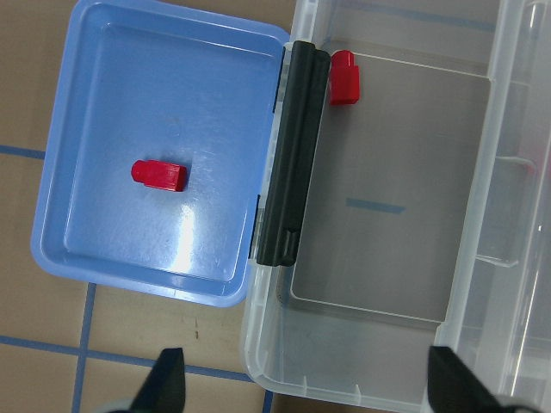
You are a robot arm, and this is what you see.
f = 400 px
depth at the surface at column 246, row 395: 497 millimetres
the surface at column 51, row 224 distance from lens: 472 millimetres
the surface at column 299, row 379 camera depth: 333 millimetres
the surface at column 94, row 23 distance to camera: 472 millimetres
